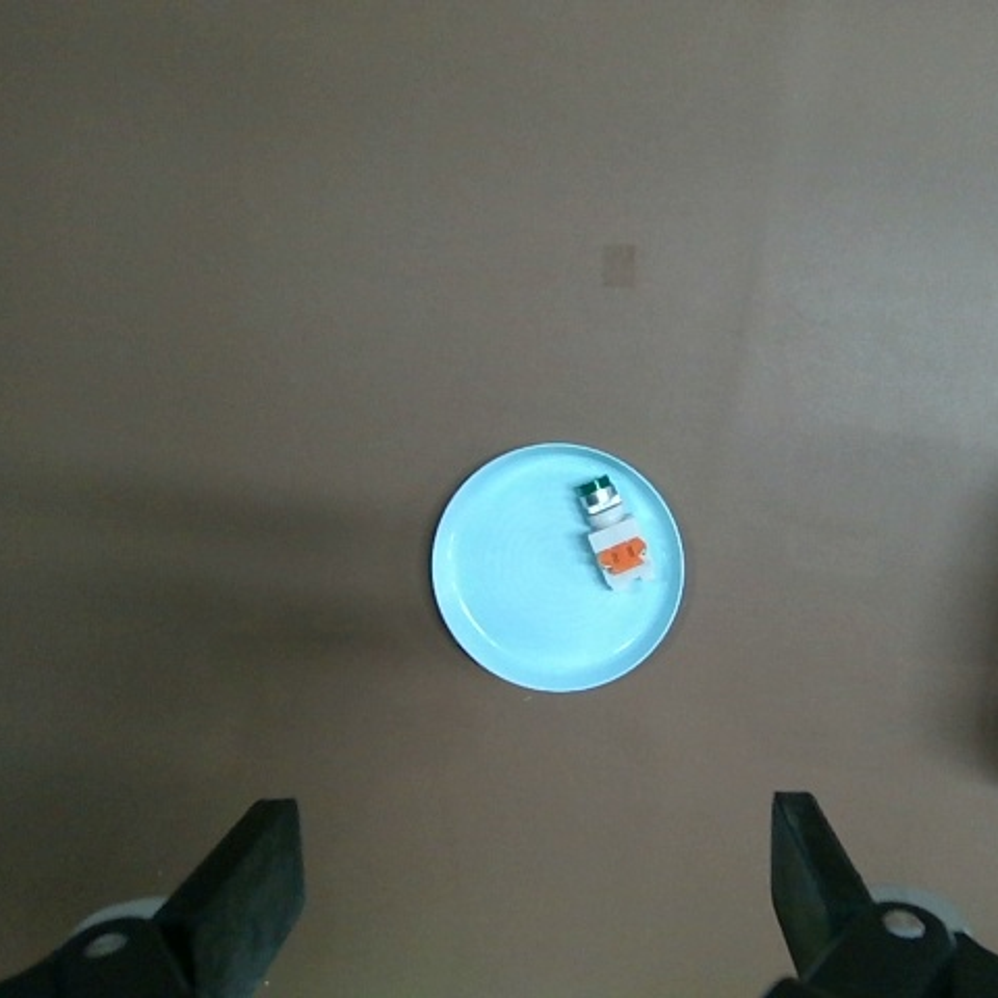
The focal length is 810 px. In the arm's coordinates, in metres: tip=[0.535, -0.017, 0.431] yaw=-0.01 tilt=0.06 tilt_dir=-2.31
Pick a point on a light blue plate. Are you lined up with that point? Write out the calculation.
Light blue plate: pixel (529, 603)
Spot straight below the gripper: (606, 517)
Gap right in the image ≈ -0.059 m
Gap up in the image ≈ -0.069 m
Image right, in the arm's axes = (cos(yaw), sin(yaw)) = (cos(-0.01), sin(-0.01)) = (1.000, -0.010)
Image up, in the arm's axes = (-sin(yaw), cos(yaw)) = (0.010, 1.000)
Move = gap right · image right + gap up · image up = -0.059 · (1.000, -0.010) + (-0.069) · (0.010, 1.000) = (-0.060, -0.068) m
Target = tip + move = (0.535, -0.017) + (-0.060, -0.068) = (0.475, -0.085) m
Length of the move = √((-0.060)² + (-0.068)²) = 0.091 m
Lined up (within 0.02 m)? 0.091 ≥ 0.02, so no
